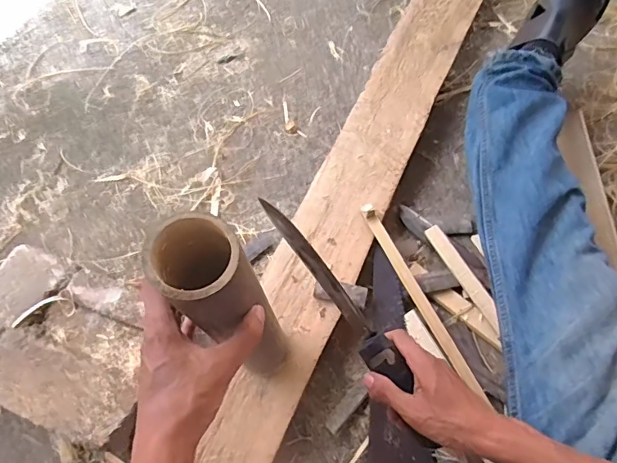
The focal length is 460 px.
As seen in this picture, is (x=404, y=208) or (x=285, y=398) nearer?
(x=285, y=398)

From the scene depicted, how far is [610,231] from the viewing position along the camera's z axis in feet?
2.242

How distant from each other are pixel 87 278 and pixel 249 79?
0.483 meters

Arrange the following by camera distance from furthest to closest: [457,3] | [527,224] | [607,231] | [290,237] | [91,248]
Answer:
[457,3] > [91,248] > [607,231] > [527,224] > [290,237]

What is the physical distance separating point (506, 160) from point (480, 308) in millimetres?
219

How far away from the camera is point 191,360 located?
34.1cm

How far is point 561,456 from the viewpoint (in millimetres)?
372

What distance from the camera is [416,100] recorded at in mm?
775

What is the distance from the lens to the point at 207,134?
2.809ft

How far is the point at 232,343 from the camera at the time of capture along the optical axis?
1.150 ft

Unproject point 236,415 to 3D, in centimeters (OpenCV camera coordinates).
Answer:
(-9.4, 23.9, 60.1)

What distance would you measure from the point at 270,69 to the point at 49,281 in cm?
55.1

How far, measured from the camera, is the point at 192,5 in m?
0.994

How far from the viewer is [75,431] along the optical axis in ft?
1.851

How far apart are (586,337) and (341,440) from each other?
32.9 centimetres

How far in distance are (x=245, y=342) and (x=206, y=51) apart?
753 mm

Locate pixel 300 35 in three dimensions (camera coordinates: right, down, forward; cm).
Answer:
(-1.6, -39.9, 94.2)

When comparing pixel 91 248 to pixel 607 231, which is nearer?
pixel 607 231

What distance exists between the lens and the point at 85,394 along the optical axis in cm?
58.1

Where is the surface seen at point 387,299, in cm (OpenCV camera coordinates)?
(11.5, 10.0, 67.4)

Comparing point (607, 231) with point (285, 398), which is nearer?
point (285, 398)

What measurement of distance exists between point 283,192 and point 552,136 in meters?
0.421

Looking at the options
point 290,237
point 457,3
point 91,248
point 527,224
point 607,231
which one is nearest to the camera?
point 290,237
